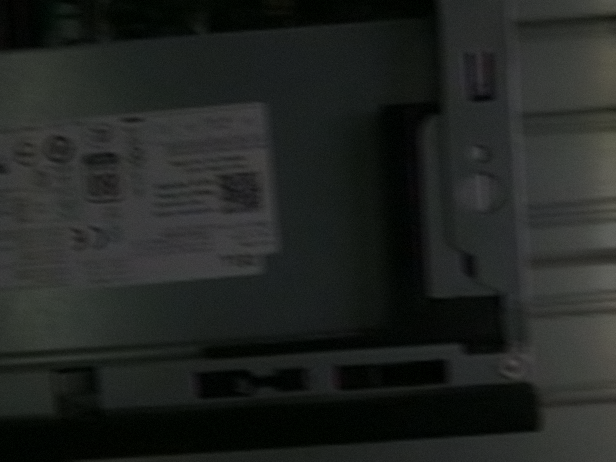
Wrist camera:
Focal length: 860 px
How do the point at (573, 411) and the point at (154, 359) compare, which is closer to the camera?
the point at (154, 359)
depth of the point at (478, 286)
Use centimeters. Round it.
20 cm
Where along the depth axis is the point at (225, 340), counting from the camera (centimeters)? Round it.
22 cm
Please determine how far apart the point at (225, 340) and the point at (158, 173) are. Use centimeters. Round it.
4 cm
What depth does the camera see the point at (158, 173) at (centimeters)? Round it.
22 cm
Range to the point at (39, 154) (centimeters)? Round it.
23 cm
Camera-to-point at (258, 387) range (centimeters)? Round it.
21 cm
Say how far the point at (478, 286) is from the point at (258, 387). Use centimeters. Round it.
6 cm
